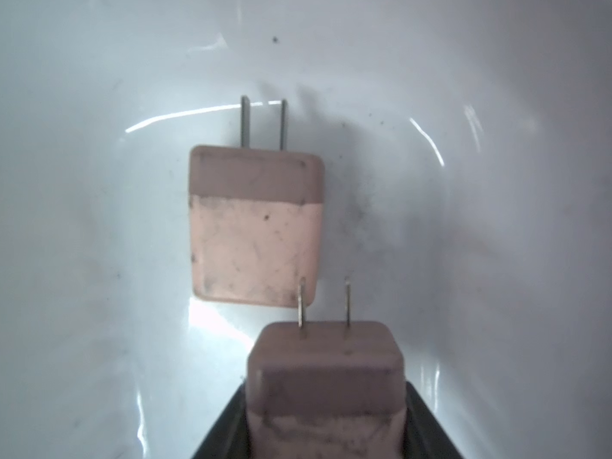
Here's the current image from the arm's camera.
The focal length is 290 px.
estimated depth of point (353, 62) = 9 centimetres
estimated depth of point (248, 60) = 9 centimetres
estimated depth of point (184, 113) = 10 centimetres
